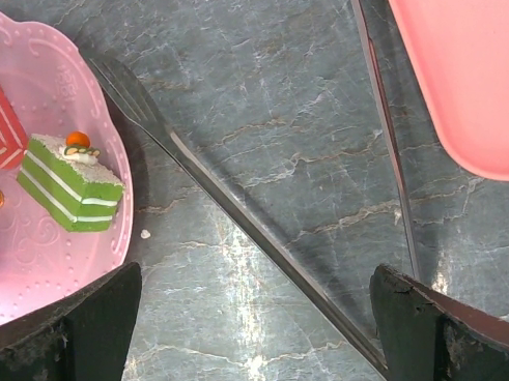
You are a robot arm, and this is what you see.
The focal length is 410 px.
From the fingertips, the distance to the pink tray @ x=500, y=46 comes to 16.6 cm.
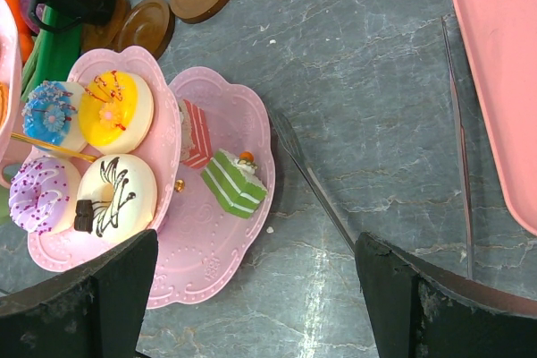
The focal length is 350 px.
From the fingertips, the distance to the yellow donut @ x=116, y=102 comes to 17.8 cm.
